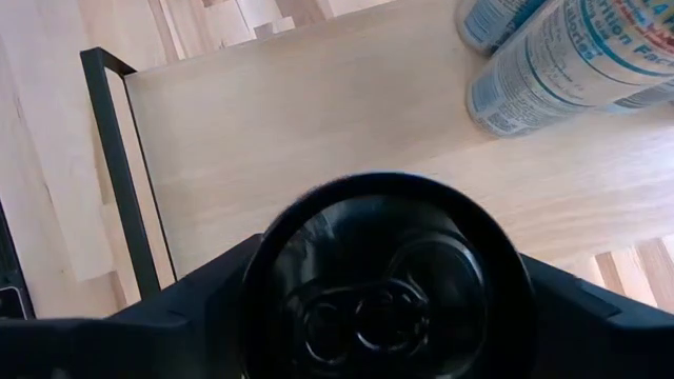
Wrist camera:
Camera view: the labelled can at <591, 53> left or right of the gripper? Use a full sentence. To grasp the labelled can at <591, 53>, the jaws have to slide right.
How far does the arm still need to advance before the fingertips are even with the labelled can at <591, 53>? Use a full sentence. The fingertips would draw even with the labelled can at <591, 53> after a forward move of 2.9 cm.
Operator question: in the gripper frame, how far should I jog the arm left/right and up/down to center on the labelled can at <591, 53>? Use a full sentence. The in-plane displacement from the gripper axis to the labelled can at <591, 53> amounts to 7.4 cm to the right and 5.9 cm up.
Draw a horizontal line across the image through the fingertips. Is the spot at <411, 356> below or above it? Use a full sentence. In the image, the spot at <411, 356> is below the fingertips.
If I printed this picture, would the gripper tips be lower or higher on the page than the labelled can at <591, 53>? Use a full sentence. In the picture, the gripper tips appear lower than the labelled can at <591, 53>.
